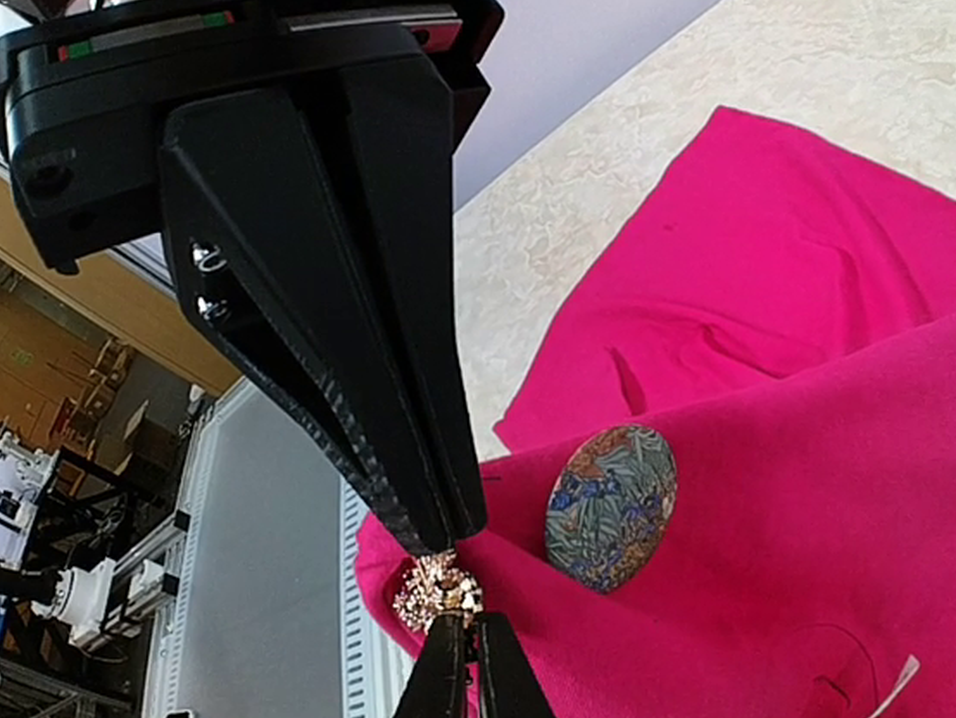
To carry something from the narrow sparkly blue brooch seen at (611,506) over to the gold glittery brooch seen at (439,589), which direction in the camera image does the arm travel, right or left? left
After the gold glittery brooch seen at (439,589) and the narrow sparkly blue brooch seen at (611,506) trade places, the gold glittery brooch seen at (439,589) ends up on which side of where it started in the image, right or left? right
